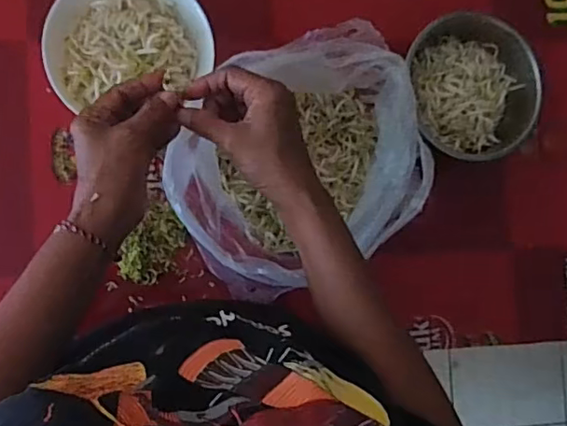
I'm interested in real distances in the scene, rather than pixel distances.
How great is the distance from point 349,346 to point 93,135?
0.744ft

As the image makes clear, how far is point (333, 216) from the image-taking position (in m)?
0.395

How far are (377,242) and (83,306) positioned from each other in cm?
27.6

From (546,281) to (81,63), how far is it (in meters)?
0.500

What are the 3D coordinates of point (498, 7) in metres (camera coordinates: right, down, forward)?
(0.224, -0.215, 0.633)

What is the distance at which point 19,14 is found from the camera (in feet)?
1.629

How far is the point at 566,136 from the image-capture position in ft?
2.093

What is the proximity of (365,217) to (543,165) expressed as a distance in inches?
9.84

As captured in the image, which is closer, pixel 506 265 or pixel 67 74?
pixel 67 74

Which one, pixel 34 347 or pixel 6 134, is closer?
pixel 34 347

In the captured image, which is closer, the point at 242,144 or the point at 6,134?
the point at 242,144

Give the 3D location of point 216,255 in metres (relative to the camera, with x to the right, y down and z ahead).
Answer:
(-0.058, 0.037, 0.475)

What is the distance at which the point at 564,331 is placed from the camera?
603mm

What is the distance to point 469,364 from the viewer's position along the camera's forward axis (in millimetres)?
1430

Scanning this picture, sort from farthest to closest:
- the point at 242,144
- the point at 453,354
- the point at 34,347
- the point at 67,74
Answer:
the point at 453,354 > the point at 67,74 > the point at 242,144 > the point at 34,347

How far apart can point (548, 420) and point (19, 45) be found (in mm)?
1555

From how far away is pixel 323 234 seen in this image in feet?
1.266

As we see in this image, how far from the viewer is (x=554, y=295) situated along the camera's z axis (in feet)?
1.985

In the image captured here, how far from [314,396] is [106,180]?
0.633 ft

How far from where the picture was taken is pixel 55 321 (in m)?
0.337

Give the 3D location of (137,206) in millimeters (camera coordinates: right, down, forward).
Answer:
(-104, -4, 388)

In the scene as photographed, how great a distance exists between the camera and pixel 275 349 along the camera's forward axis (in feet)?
1.064

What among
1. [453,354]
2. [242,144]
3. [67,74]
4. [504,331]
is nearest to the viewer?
[242,144]
